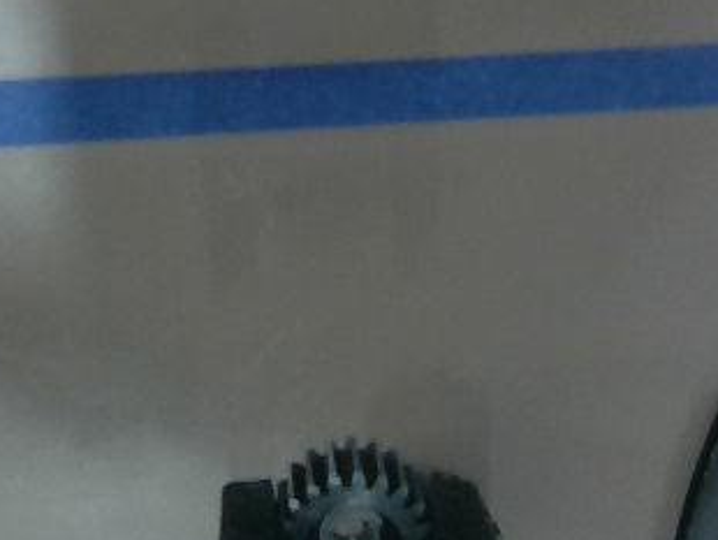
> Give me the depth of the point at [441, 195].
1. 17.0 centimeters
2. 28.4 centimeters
1
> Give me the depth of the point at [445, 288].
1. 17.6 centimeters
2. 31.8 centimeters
1
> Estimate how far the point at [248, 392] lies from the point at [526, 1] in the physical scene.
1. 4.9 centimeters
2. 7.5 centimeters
2
